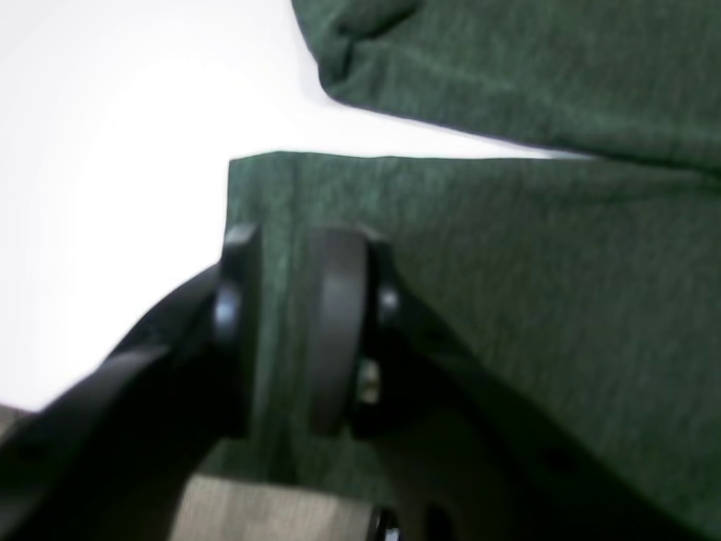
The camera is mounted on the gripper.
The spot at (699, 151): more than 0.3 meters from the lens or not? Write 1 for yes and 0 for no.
0

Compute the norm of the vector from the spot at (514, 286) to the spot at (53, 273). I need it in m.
0.146

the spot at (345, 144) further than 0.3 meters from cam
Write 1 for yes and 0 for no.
0

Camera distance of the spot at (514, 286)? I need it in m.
0.163

